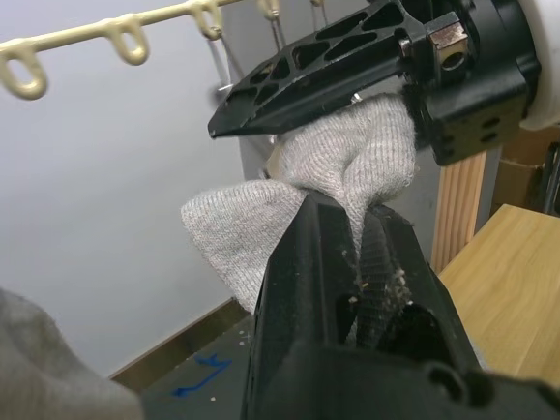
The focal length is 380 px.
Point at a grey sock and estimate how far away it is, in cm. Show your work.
Position in the image: (319, 174)
Opposite edges: (206, 259), (415, 138)
Size in pixels = sqrt((415 - 206)^2 + (259 - 138)^2) = 241 px
True size ≈ 6.8 cm
Depth = focal length * true size / size in pixels = 380 * 6.8 / 241 = 10.7 cm
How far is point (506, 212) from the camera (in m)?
0.471
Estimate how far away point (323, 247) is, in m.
0.069
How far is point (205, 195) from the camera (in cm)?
10.8
